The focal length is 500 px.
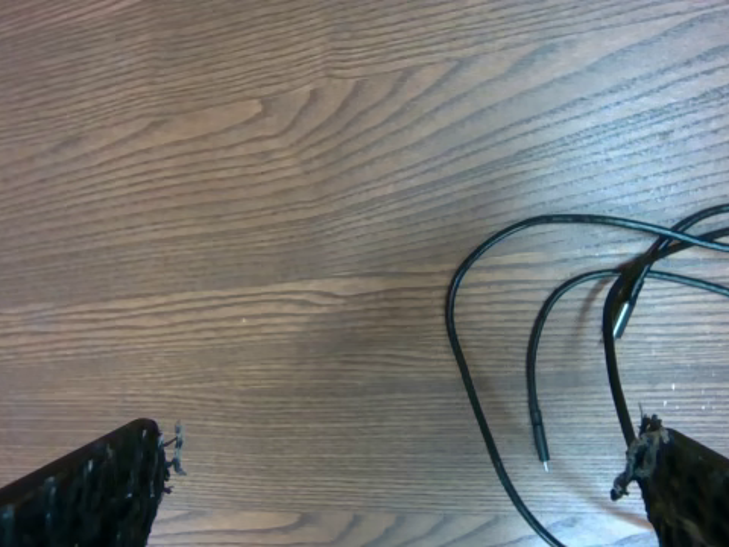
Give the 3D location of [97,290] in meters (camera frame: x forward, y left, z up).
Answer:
(0.385, 0.197, -0.013)

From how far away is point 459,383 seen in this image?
0.306m

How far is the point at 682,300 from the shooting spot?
0.861ft

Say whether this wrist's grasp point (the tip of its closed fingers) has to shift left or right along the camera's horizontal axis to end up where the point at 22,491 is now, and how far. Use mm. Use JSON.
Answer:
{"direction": "left", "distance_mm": 53}

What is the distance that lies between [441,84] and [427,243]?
9.6cm

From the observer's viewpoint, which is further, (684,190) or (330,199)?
(330,199)

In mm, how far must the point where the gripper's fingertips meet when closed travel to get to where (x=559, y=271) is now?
219

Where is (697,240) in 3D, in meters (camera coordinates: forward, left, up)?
(0.255, -0.183, 0.018)

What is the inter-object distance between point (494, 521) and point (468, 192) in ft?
0.685

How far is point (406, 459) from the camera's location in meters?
0.321

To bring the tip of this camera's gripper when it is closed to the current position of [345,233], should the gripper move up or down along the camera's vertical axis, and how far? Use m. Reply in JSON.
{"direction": "up", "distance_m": 0.060}

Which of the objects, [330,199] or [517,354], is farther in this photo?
[330,199]

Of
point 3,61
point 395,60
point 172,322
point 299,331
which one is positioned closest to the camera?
point 395,60

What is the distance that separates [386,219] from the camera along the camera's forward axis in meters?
0.312

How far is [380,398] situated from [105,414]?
220 millimetres

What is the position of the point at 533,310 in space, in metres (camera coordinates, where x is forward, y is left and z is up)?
(0.288, -0.102, -0.022)

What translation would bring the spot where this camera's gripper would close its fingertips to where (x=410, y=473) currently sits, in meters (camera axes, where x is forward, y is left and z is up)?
(0.226, -0.023, -0.097)

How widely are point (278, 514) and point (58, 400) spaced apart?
0.199 metres

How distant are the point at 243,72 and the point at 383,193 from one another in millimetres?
126

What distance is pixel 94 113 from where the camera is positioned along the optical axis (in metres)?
0.373

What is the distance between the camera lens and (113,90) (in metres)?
0.367

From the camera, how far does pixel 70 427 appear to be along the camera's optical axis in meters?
0.405

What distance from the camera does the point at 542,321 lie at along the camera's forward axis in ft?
0.939

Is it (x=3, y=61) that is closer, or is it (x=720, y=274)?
(x=720, y=274)

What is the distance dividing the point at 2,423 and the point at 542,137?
46.9 centimetres

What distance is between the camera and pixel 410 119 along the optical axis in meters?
0.302

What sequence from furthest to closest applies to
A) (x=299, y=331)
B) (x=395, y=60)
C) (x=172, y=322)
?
(x=172, y=322) → (x=299, y=331) → (x=395, y=60)
